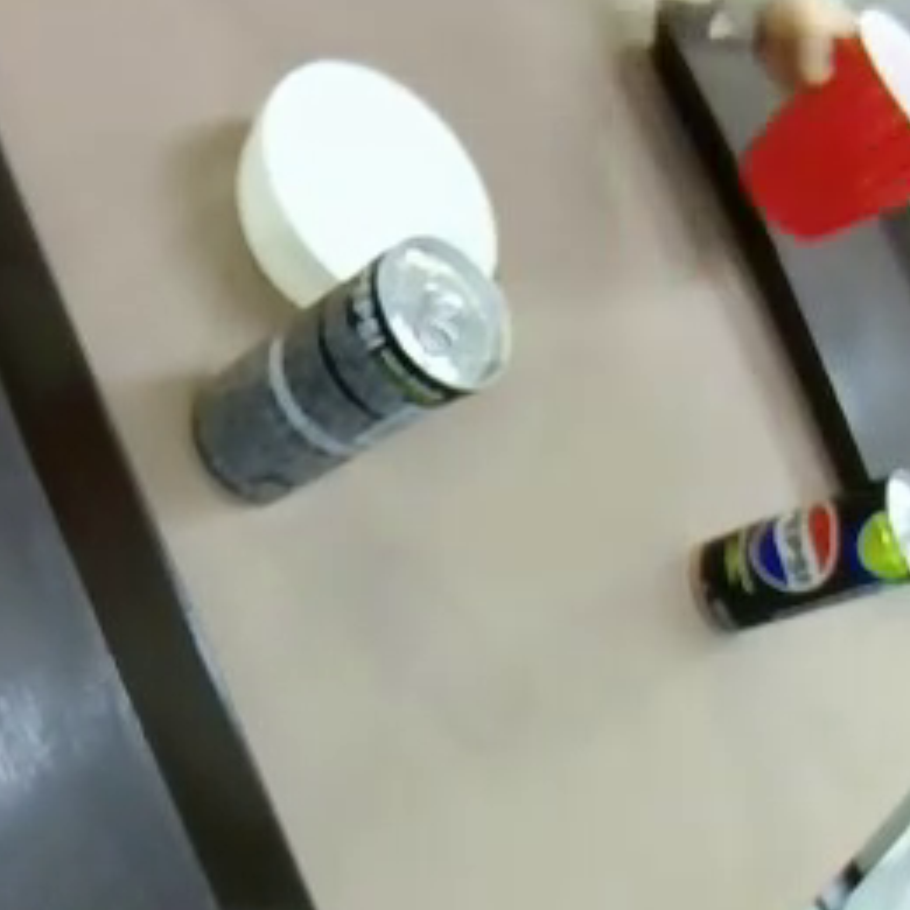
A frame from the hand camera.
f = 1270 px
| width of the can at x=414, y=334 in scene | 5 cm |
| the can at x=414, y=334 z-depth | 36 cm |
